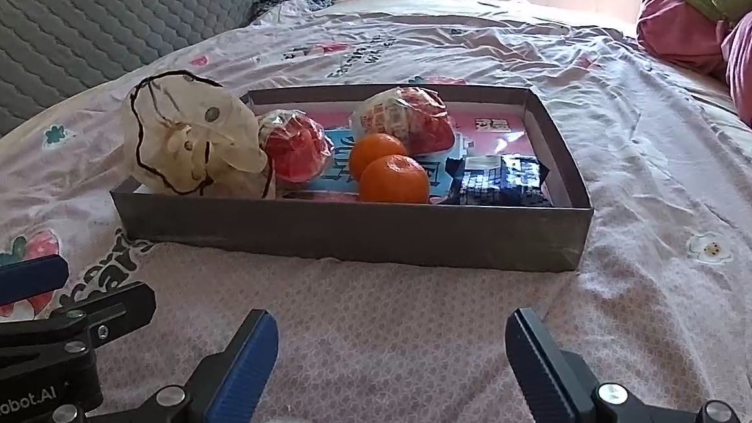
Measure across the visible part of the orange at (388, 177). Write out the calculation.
Real span ~ 3.7 cm
Opposite edges: (361, 177), (428, 179)
Span in pixels = sqrt((428 - 361)**2 + (179 - 177)**2) = 67 px
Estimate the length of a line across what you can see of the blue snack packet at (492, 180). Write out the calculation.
Real span ~ 5.2 cm
Opposite edges: (452, 180), (544, 180)
Span in pixels = 544 - 452 = 92 px
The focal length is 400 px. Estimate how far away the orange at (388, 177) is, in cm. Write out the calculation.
Distance = focal length * real span / span in pixels = 400 * 3.7 / 67 = 22.1 cm
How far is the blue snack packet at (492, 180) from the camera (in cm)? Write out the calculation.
Distance = focal length * real span / span in pixels = 400 * 5.2 / 92 = 22.6 cm
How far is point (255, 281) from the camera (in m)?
0.20
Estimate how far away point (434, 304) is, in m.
0.18
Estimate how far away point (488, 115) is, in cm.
37.5
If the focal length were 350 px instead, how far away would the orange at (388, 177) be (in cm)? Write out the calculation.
Distance = focal length * real span / span in pixels = 350 * 3.7 / 67 = 19.3 cm
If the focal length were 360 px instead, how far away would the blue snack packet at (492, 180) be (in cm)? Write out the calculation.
Distance = focal length * real span / span in pixels = 360 * 5.2 / 92 = 20.3 cm
